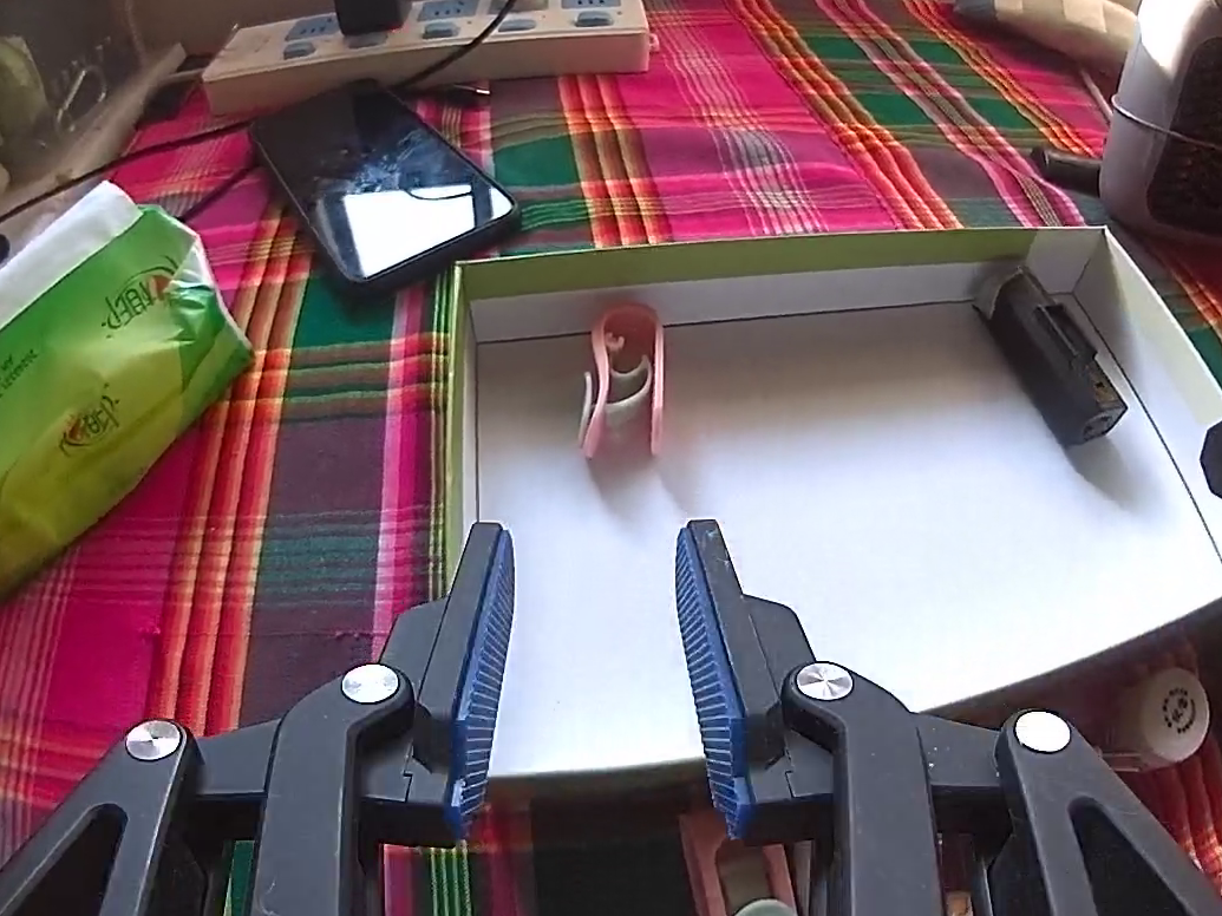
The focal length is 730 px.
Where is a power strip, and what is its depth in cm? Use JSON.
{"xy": [281, 65], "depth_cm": 35.1}
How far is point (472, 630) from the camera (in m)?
0.090
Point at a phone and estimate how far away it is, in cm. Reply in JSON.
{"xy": [386, 197], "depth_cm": 28.3}
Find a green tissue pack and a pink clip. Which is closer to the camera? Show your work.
Green tissue pack: at (71, 368), depth ≈ 18.6 cm
Pink clip: at (628, 341), depth ≈ 21.8 cm
Compare the depths: 18.6 < 21.8
Answer: green tissue pack
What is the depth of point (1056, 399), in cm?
20.5
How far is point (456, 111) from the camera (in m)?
0.349
